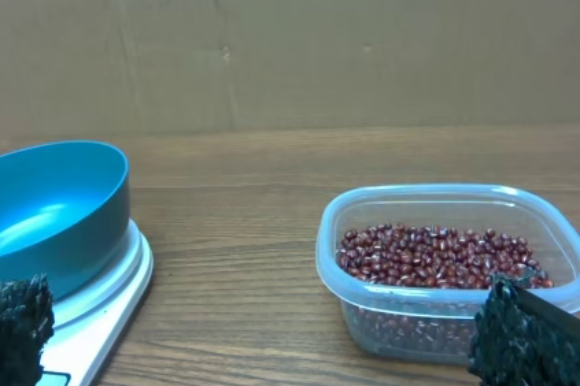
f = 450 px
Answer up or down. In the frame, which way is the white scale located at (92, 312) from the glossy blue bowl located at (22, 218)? down
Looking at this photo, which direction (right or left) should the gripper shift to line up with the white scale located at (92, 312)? left
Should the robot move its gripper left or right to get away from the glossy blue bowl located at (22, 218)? right
